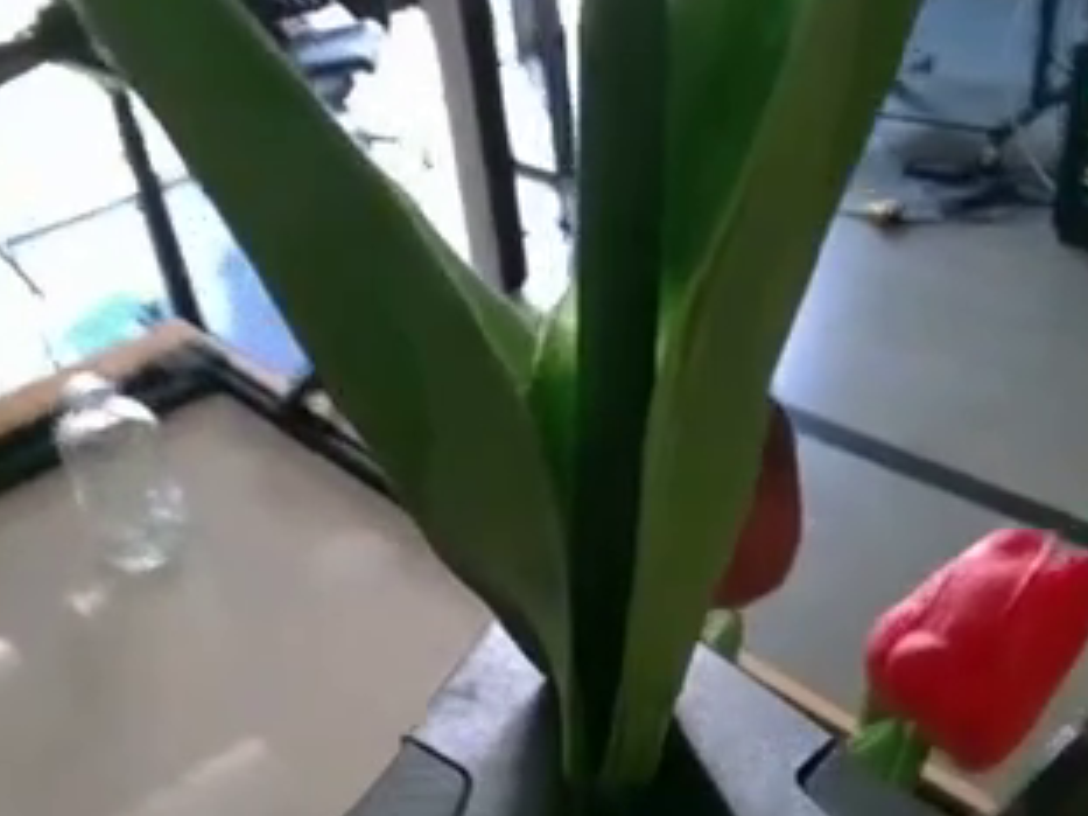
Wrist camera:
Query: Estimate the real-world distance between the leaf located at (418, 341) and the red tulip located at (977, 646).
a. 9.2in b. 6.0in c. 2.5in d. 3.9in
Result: b.
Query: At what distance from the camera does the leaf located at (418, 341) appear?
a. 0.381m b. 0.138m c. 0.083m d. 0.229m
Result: c.
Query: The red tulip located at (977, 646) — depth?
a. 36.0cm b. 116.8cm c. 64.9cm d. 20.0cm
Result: d.
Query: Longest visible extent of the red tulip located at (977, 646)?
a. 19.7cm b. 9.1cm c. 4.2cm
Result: c.
